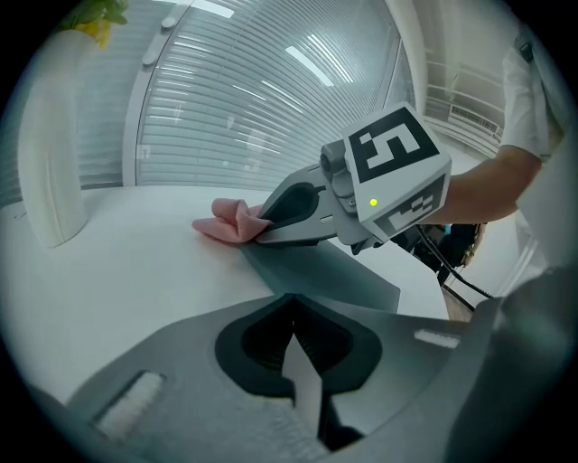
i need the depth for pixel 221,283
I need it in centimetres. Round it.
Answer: Approximately 12 cm
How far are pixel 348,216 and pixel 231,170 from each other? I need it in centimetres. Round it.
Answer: Approximately 38 cm
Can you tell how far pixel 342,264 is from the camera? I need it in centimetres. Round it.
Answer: Approximately 20 cm
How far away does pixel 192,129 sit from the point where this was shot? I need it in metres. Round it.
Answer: Approximately 0.25 m
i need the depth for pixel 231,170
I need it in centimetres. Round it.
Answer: Approximately 37 cm
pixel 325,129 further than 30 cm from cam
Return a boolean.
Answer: True
